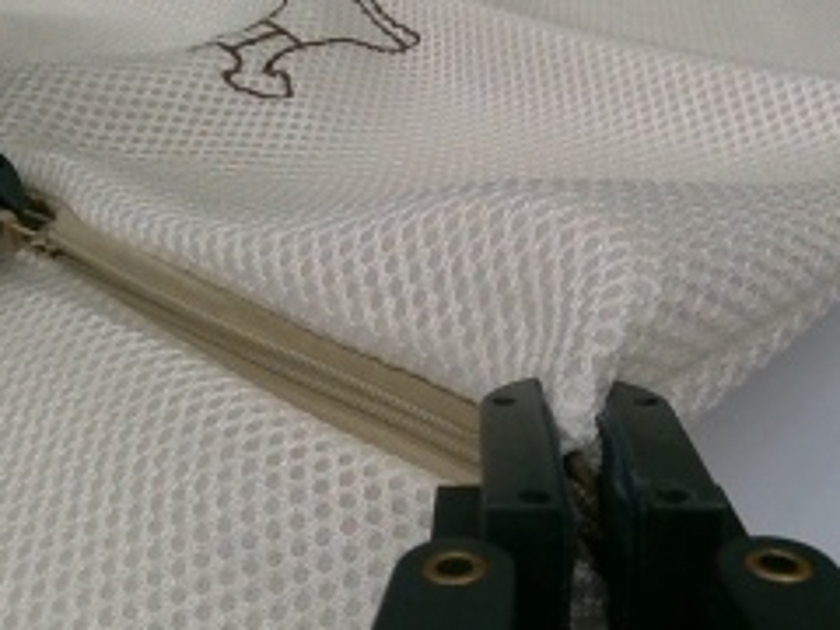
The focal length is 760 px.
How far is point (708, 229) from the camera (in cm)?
14.4
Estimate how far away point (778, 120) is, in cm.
22.2
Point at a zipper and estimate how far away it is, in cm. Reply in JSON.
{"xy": [271, 348], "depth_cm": 16.1}
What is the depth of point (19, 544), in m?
0.13
